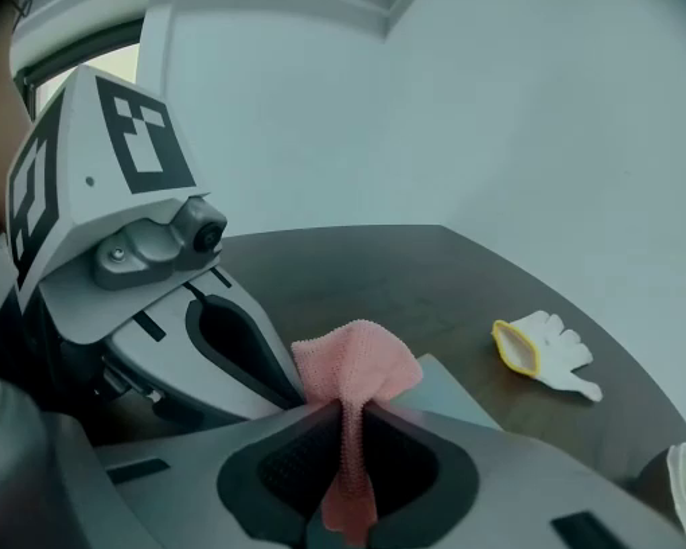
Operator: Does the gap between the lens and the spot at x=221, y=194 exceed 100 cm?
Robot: No.
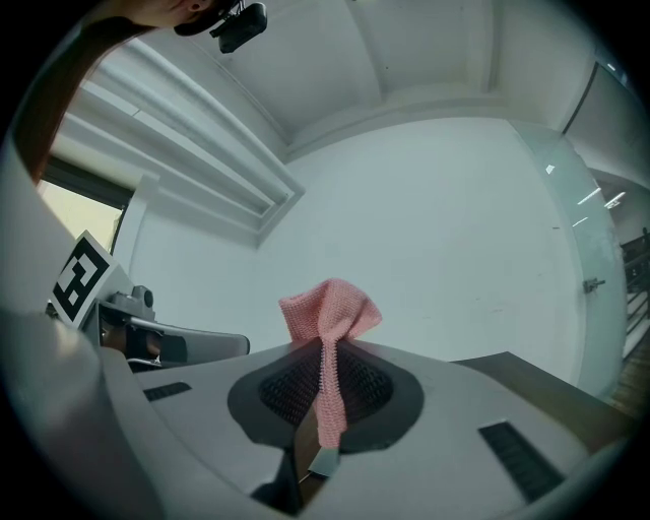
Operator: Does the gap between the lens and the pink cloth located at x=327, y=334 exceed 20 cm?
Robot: No.
